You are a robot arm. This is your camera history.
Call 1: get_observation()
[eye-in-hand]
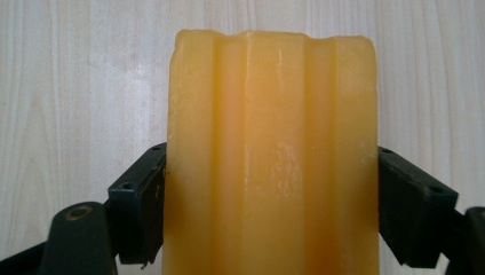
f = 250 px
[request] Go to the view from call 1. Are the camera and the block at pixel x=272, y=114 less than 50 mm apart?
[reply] No.
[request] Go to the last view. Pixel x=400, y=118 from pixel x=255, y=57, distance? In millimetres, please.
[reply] 159 mm.
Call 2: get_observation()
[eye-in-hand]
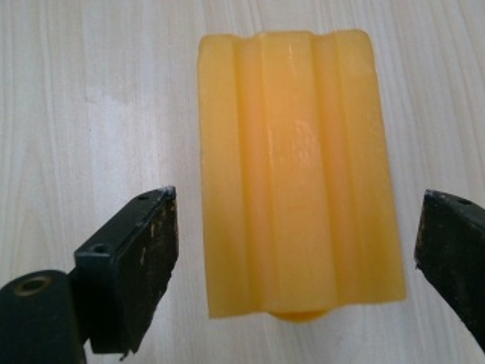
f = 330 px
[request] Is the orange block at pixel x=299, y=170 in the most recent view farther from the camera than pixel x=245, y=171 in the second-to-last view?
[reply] Yes.
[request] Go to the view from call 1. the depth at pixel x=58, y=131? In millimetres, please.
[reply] 173 mm.
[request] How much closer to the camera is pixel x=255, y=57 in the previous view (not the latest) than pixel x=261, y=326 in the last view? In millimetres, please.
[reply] 120 mm.
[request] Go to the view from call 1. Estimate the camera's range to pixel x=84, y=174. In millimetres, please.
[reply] 172 mm.
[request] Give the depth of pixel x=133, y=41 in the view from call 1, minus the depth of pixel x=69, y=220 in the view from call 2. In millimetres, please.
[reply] -29 mm.
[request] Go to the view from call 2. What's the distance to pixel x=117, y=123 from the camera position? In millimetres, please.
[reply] 217 mm.
